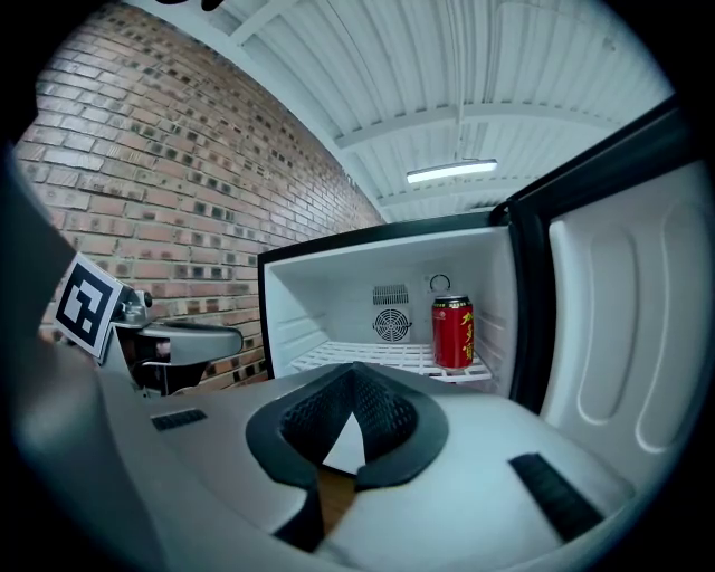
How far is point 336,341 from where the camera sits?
1.471 ft

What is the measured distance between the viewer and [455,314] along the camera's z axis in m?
0.224

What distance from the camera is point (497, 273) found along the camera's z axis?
7.01 inches

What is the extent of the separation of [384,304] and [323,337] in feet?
0.598

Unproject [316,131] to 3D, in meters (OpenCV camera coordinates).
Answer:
(-0.337, -1.260, 1.102)

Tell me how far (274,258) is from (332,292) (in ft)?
0.678

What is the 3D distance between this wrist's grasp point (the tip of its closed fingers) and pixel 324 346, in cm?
32.6

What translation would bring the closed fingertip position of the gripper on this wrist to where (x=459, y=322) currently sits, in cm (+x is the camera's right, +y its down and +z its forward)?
(15.6, 0.5, 11.5)

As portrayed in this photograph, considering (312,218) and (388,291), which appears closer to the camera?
(388,291)

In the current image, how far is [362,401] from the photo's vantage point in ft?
0.302

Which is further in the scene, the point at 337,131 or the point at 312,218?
the point at 337,131

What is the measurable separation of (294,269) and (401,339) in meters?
0.288

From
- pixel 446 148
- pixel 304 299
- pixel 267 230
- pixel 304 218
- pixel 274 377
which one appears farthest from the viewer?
pixel 446 148

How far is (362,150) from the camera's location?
172.4 cm

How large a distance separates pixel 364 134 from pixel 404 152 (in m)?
0.610

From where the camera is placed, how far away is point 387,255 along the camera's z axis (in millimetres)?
259

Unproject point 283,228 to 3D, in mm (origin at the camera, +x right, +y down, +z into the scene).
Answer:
(-400, -295, 846)

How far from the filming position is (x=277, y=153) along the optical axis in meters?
0.775

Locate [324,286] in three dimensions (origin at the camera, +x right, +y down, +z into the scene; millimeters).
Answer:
(-88, 10, 445)

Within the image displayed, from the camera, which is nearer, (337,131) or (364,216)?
(337,131)

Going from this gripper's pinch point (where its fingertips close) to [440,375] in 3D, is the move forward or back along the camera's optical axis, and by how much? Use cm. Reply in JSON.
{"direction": "forward", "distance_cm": 11.5}

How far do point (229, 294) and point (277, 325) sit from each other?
449 millimetres

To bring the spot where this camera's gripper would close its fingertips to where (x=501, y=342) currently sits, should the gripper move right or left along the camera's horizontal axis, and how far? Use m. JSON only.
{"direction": "right", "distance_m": 0.192}

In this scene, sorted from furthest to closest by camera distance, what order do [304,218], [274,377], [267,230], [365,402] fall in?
[304,218] → [267,230] → [274,377] → [365,402]

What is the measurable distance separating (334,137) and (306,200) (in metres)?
1.178

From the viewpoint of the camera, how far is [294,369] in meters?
0.313

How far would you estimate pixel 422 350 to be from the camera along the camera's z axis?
327 millimetres
